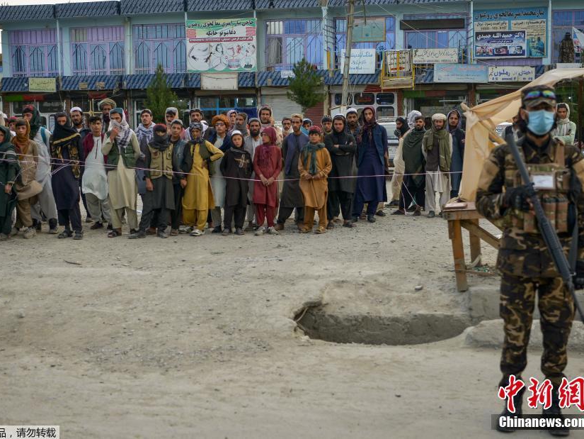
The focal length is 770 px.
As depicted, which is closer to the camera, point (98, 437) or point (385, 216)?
point (98, 437)

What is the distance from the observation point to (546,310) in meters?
4.15

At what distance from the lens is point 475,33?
97.7 ft

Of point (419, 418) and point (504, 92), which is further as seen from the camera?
point (504, 92)

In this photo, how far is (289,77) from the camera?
29.9 m

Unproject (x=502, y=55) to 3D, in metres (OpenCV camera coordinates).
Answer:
(8.09, -6.27, 29.61)

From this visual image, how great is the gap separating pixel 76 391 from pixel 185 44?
28.8 meters

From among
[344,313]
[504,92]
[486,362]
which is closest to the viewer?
[486,362]

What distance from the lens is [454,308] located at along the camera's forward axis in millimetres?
6934

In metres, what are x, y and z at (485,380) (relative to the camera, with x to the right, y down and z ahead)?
(1.27, 1.05, 5.06)

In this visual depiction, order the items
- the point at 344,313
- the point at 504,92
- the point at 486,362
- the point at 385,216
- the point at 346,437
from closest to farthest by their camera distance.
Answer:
the point at 346,437, the point at 486,362, the point at 344,313, the point at 385,216, the point at 504,92

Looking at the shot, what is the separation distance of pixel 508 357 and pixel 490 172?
102 cm

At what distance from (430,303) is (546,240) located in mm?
3193

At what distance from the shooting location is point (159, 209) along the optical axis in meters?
10.2

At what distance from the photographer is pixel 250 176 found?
10.5m

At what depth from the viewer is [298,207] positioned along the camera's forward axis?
34.7 ft

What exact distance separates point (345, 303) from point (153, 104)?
79.8ft

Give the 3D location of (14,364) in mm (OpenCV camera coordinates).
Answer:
(-1957, 1018, 5441)

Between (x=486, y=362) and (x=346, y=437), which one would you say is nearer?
(x=346, y=437)

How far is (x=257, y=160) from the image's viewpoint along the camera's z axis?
1046 centimetres

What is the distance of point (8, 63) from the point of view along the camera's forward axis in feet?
113

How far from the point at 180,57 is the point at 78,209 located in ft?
77.4

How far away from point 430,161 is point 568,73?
15.8 ft
